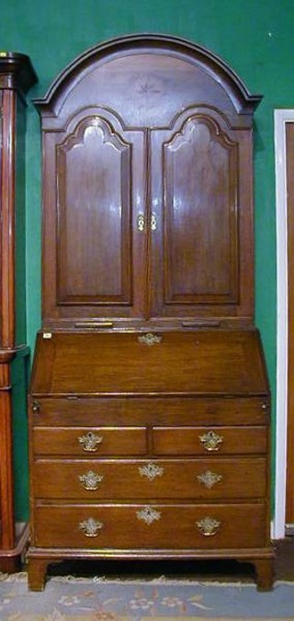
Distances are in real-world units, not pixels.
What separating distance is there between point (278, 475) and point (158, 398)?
907mm

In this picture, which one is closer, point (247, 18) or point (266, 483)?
point (266, 483)

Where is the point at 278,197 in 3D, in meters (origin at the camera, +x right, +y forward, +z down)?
(0.62, 2.57, -0.53)

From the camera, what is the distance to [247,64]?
254cm

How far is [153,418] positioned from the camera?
2.11 m

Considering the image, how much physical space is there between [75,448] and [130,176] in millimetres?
1182

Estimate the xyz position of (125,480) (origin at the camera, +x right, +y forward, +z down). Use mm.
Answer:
(-85, 2123, 667)

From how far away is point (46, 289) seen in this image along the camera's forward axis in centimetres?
241

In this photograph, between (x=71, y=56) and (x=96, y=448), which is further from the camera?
(x=71, y=56)

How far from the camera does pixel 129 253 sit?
2.41 meters

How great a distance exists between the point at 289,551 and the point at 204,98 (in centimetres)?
209

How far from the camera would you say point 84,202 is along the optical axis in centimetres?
240

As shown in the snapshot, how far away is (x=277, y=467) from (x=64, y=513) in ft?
3.51

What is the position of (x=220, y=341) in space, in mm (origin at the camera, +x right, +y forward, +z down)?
(314, 2328, 132)

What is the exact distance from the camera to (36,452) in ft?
6.95

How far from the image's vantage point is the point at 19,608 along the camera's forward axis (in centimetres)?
208

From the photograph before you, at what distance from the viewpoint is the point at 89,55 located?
235cm

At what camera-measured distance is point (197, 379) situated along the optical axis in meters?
2.17

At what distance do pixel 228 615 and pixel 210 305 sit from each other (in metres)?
1.23

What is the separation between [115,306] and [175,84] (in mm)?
1014
